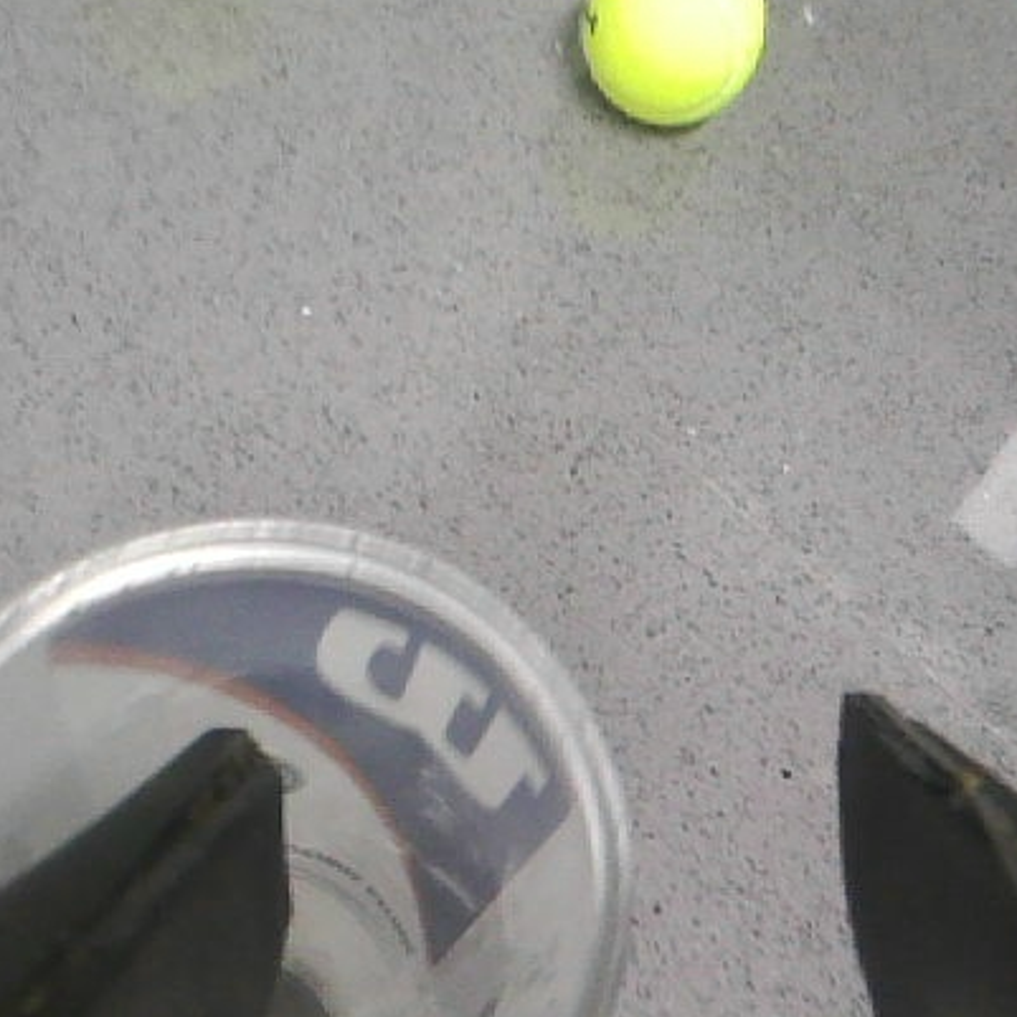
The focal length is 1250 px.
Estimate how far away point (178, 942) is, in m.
0.090
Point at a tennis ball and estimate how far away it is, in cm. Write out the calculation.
Location: (673, 36)
Endpoints: (584, 46), (762, 46)
Span in pixels = 762 - 584 = 178 px
Physical span ≈ 6.2 cm
Distance from the camera = focal length * physical span / span in pixels = 1250 * 6.2 / 178 = 43.5 cm
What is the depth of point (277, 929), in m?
0.114
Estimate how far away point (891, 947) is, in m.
0.107
